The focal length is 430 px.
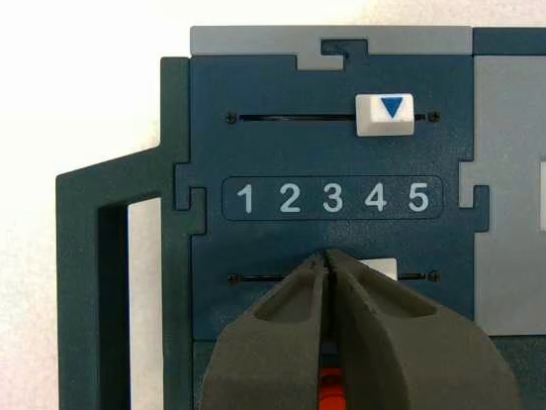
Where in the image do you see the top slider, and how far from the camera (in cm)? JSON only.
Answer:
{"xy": [385, 115], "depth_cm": 13.4}

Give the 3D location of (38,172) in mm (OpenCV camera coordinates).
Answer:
(-130, -18, 244)

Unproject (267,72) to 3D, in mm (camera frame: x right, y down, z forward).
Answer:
(-2, -47, 151)

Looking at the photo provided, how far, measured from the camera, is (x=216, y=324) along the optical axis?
0.503 feet

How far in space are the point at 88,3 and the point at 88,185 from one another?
0.140 meters

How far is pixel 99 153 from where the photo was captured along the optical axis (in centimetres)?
24.2

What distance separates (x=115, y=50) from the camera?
240 mm

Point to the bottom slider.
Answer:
(379, 268)

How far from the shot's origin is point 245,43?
0.152 metres

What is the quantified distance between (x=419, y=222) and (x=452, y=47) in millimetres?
64

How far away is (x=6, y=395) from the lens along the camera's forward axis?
0.817ft

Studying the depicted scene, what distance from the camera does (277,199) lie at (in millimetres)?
151

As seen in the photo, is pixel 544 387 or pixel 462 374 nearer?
pixel 462 374

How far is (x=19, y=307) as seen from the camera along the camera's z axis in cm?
24.7

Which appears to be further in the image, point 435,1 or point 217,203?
point 435,1

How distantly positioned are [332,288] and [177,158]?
0.233 ft

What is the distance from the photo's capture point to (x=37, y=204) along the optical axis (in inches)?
9.64

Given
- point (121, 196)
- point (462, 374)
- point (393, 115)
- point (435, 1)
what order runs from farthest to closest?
point (435, 1) > point (121, 196) > point (393, 115) > point (462, 374)

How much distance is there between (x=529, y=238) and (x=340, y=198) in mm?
70
